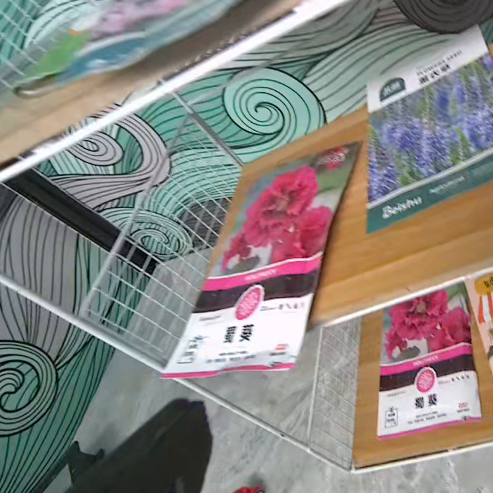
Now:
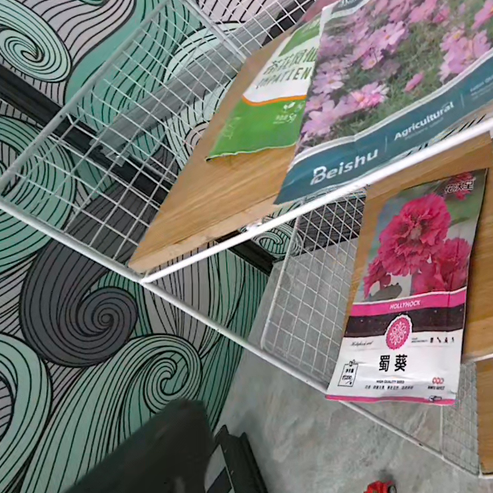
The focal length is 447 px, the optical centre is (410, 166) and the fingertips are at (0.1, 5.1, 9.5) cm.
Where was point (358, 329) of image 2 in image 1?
[209, 303]
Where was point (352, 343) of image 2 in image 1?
[200, 318]
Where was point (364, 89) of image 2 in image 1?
out of view
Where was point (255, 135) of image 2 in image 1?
[63, 56]
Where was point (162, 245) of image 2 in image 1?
out of view
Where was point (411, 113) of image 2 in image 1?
[203, 6]
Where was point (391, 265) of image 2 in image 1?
[253, 238]
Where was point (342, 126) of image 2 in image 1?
[136, 25]
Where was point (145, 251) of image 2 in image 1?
out of view
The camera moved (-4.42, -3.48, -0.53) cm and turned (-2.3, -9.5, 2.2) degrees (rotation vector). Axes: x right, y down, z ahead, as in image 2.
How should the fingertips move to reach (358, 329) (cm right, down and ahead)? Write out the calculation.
Match in image 1: (209, 303)
Lens distortion: small
Corrected for the turn = (209, 303) rotated by (2.3, 9.5, -2.2) degrees = (299, 282)
Disparity in x = 299 - 358 = -59 px
Pixels from centre = 299 - 410 = -111 px
Depth = (focal length * move right - pixels from centre * move ahead) / disparity = (447 * (-4.42) - (-111) * (-0.53)) / (-59) = (-1975.74 - 58.83) / (-59) = -2034.57 / (-59) = 34.5 cm
Right of the camera ≈ -4.0 cm
Down from the camera ≈ 11.8 cm
Offset = (right, down, depth) - fingertips = (-4.0, 11.8, 34.5) - (0.1, 5.1, 9.5) = (-4.1, 6.7, 25.0) cm
Between the fingers? no
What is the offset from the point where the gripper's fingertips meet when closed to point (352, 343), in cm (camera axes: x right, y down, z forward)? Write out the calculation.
Match in image 1: (200, 318)
Lens distortion: small
Corrected for the turn = (200, 318) rotated by (2.3, 9.5, -2.2) degrees = (292, 296)
Disparity in x = 292 - 352 = -60 px
Pixels from centre = 292 - 410 = -118 px
Depth = (focal length * move right - pixels from centre * move ahead) / disparity = (447 * (-4.42) - (-118) * (-0.53)) / (-60) = (-1975.74 - 62.54) / (-60) = -2038.28 / (-60) = 34.0 cm
Right of the camera ≈ -4.5 cm
Down from the camera ≈ 12.6 cm
Offset = (right, down, depth) - fingertips = (-4.5, 12.6, 34.0) - (0.1, 5.1, 9.5) = (-4.6, 7.5, 24.5) cm
Between the fingers? no
